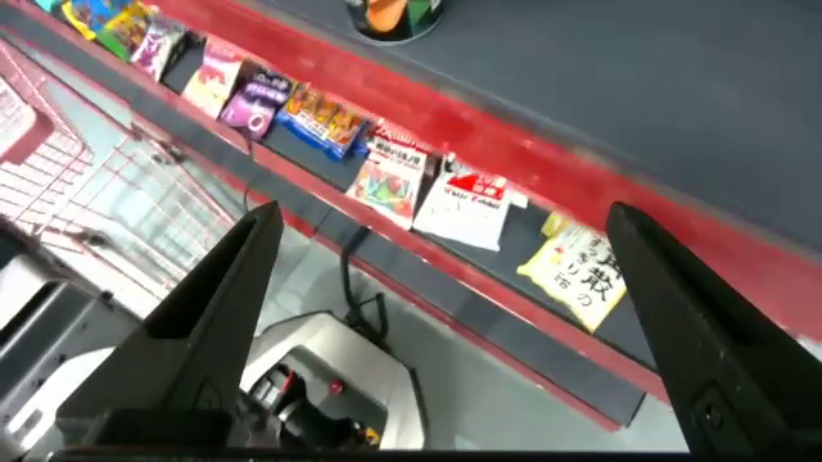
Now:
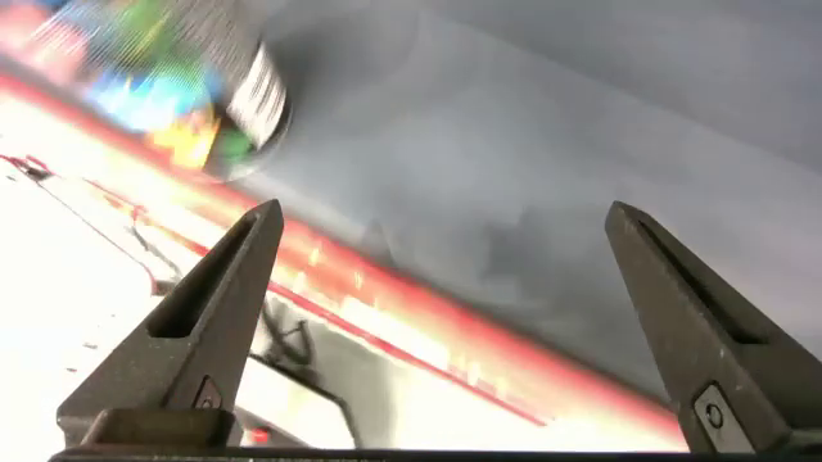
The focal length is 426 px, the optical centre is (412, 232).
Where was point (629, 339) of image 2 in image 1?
[690, 164]
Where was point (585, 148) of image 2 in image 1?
[658, 21]
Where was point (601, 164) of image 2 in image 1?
[673, 33]
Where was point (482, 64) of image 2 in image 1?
out of view
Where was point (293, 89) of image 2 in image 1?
out of view
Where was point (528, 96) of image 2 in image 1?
out of view
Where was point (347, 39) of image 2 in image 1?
out of view
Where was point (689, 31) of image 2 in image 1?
out of view
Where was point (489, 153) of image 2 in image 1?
[569, 27]
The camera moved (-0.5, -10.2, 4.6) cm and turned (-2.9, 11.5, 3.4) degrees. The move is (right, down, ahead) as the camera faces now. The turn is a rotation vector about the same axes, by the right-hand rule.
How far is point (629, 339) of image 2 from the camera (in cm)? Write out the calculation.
Match in image 1: (690, 164)
Lens distortion: small
Without the rotation = (690, 164) rotated by (2.9, -11.5, -3.4) degrees = (578, 137)
Parallax in y = 137 - 339 = -202 px
Pixels from centre = 137 - 232 = -95 px
Depth = (focal length * move down - pixels from centre * move ahead) / parallax = (426 * (-10.2) - (-95) * 4.6) / (-202) = (-4345.2 - (-437)) / (-202) = -3908.2 / (-202) = 19.3 cm
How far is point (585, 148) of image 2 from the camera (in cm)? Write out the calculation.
Match in image 1: (658, 21)
Lens distortion: small
Without the rotation = (658, 21) rotated by (2.9, -11.5, -3.4) degrees = (547, 2)
Parallax in y = 2 - 148 = -146 px
Pixels from centre = 2 - 232 = -230 px
Depth = (focal length * move down - pixels from centre * move ahead) / parallax = (426 * (-10.2) - (-230) * 4.6) / (-146) = (-4345.2 - (-1058)) / (-146) = -3287.2 / (-146) = 22.5 cm
